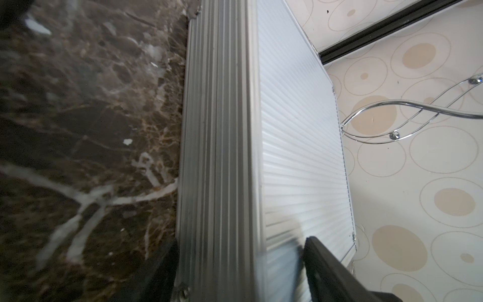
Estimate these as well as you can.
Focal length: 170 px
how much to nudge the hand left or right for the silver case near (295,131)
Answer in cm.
Right 3.8 centimetres.

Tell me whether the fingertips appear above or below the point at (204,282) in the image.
Above.

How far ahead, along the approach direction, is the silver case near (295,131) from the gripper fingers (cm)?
4.5 centimetres.

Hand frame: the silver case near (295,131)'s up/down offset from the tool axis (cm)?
Up 4.7 centimetres.

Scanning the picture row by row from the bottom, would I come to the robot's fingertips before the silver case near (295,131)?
Yes.

